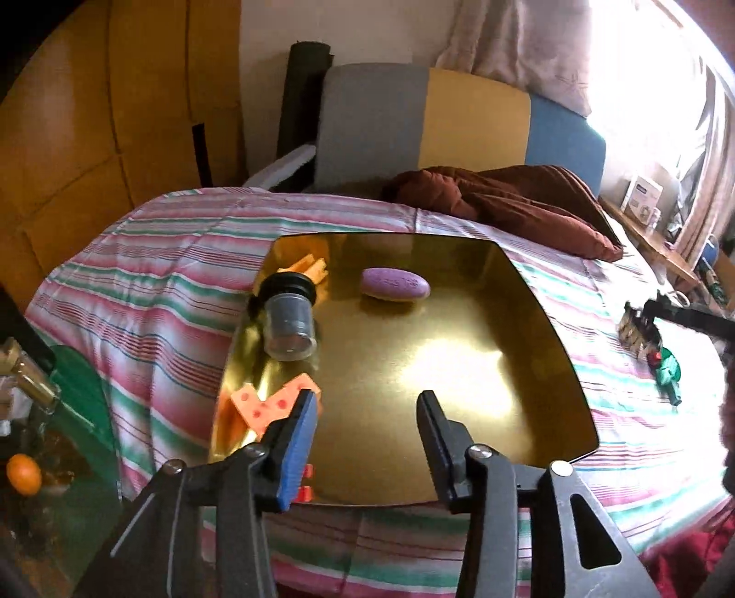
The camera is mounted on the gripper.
* **the purple oval soap aperture needed:** 37 millimeters
* **the purple oval soap real-world length:** 77 millimeters
* **the orange holed block camera range:** 190 millimeters
* **the purple oval soap or the black lid farther away:** the purple oval soap
* **3D dist the gold tray near column 528, row 368 to the orange holed block near column 271, row 405:** 245 millimeters
